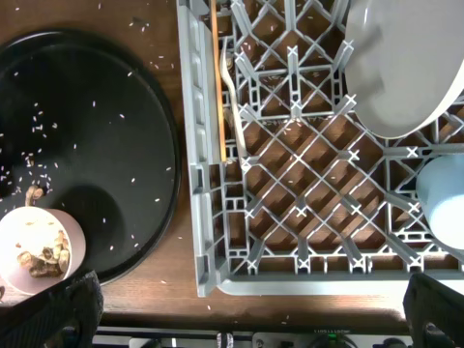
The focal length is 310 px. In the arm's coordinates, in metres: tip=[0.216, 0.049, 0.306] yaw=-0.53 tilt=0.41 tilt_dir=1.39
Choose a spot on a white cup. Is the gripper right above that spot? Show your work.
White cup: at (458, 191)
Where the gripper would land: (285, 189)
Error right in the image ≈ 0.160 m
Error up in the image ≈ 0.012 m
Image right, in the arm's axes = (cos(yaw), sin(yaw)) = (cos(-0.53), sin(-0.53)) = (0.863, -0.506)
Image up, in the arm's axes = (-sin(yaw), cos(yaw)) = (0.506, 0.863)
Move = error right * image right + error up * image up = 0.160 * (0.863, -0.506) + 0.012 * (0.506, 0.863) = (0.144, -0.071) m
Goal = tip + move = (0.216, 0.049) + (0.144, -0.071) = (0.360, -0.022) m
Length of the move = sqrt(0.144^2 + (-0.071)^2) = 0.161 m
Lined up (within 0.02 m)? 0.161 >= 0.02, so no
